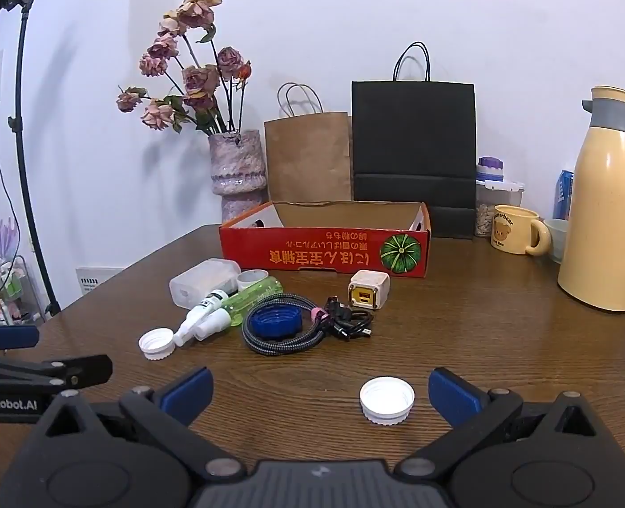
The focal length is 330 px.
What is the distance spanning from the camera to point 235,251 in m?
0.533

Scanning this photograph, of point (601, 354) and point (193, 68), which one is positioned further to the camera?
point (193, 68)

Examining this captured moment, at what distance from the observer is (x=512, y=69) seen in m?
0.589

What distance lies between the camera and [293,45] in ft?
2.323

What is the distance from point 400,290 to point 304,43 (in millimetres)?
647

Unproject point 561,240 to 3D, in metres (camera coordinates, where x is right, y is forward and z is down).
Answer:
(0.441, 0.468, -0.039)

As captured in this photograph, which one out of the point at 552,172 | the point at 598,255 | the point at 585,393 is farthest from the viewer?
the point at 552,172

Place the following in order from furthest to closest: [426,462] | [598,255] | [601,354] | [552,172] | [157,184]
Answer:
[157,184]
[552,172]
[598,255]
[601,354]
[426,462]

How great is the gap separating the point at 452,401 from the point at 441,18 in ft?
2.731

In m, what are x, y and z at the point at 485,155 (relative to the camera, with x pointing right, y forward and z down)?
(0.402, 0.683, -0.243)

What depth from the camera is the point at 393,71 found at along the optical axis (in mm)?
674

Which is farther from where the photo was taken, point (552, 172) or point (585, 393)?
point (552, 172)

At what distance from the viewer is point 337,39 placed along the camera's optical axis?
67.8 centimetres

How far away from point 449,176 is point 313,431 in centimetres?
56.3

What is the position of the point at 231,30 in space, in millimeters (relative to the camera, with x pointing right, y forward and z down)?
(-218, 725, -611)

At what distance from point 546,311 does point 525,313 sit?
0.035 meters

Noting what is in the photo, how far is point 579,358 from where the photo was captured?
24.9 centimetres

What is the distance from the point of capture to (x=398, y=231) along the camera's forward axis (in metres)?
0.449

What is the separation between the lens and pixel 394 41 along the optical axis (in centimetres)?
64.7

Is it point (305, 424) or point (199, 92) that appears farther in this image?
point (199, 92)

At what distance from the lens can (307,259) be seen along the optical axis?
0.503 m

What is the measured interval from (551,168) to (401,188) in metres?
0.411

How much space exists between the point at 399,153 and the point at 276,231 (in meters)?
0.316
